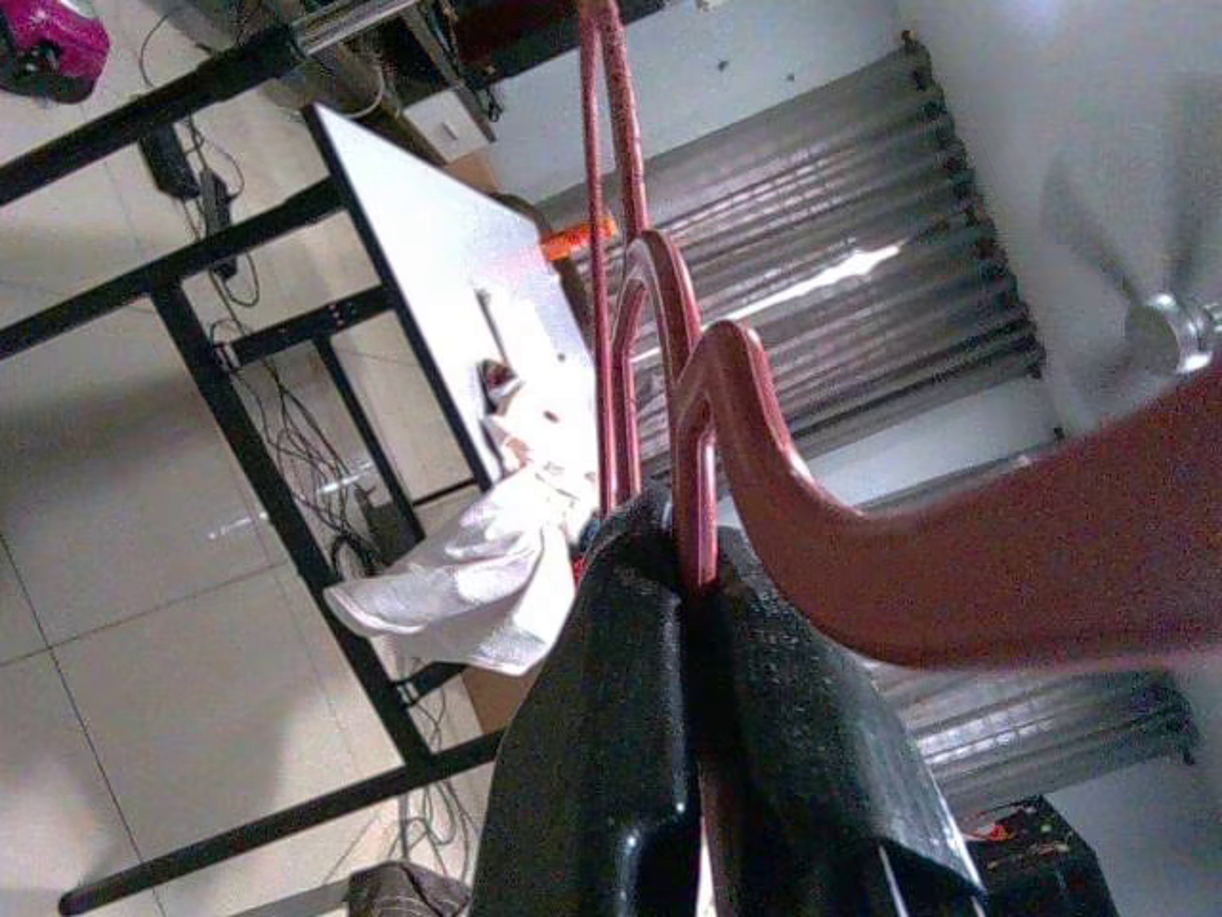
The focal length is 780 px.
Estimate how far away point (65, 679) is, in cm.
96.5
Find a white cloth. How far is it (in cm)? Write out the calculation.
Position in the image: (482, 593)
Endpoints: (437, 532), (524, 671)
Apparent span = √((524 − 437)² + (671 − 532)²) = 164 px
Real span ≈ 15.7 cm
Distance = focal length × real span / apparent span = 780 × 15.7 / 164 = 74.7 cm
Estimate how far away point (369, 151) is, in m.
0.778
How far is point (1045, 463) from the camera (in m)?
0.068
